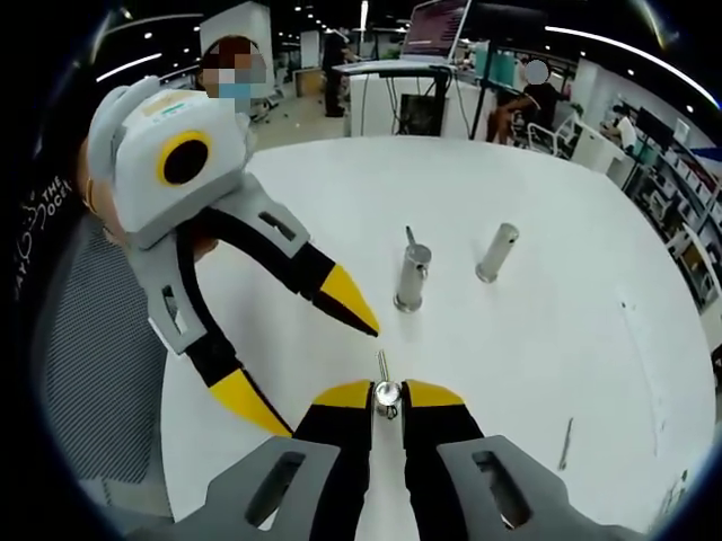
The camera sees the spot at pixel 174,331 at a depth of 8.3 centimeters.
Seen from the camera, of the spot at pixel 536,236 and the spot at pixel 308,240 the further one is the spot at pixel 536,236.
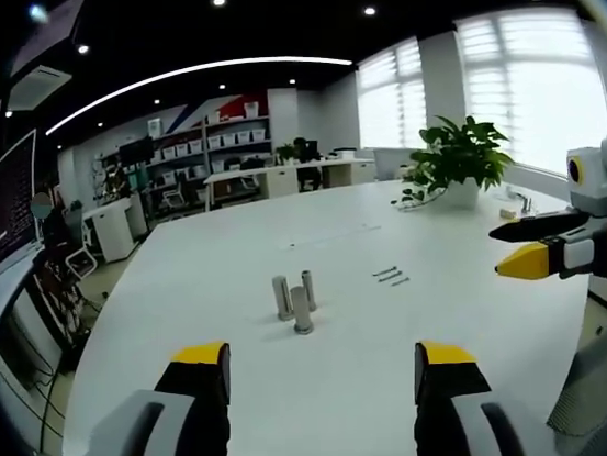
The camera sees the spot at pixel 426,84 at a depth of 230.5 centimeters.
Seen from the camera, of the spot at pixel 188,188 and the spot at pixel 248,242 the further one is the spot at pixel 188,188.
